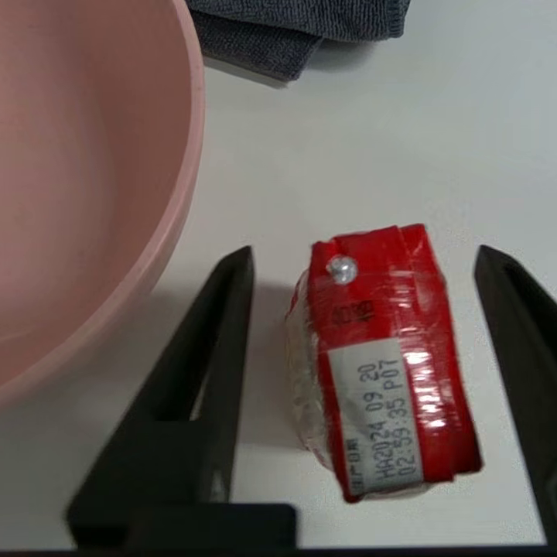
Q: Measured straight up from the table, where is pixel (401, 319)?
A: 8.2 centimeters
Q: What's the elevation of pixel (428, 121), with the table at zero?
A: 0.0 centimeters
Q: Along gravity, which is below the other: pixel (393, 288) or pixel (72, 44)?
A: Pixel (72, 44)
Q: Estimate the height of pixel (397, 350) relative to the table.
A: 8.3 centimeters
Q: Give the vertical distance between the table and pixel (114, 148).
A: 1.7 centimeters
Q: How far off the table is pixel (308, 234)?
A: 0.0 centimeters
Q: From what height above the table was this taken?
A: 17.8 centimeters
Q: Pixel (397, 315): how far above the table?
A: 8.2 centimeters
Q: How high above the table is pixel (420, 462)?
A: 8.2 centimeters
